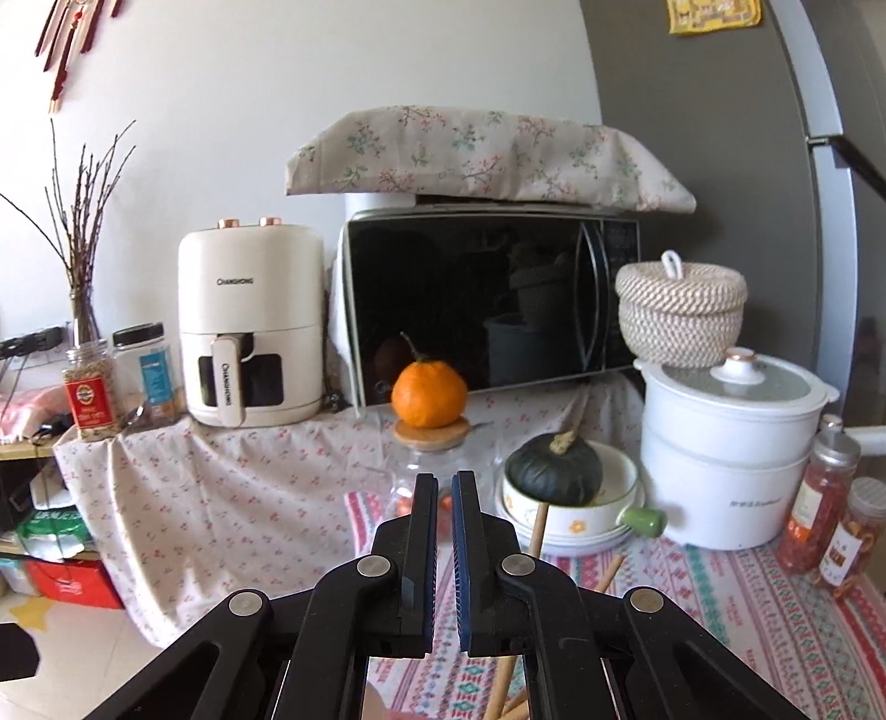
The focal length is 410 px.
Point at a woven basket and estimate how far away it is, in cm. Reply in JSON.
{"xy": [681, 310], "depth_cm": 38.3}
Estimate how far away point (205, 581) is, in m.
0.503
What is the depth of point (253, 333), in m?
0.526
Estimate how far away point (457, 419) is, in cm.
45.2
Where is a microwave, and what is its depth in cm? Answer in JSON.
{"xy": [505, 293], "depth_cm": 56.5}
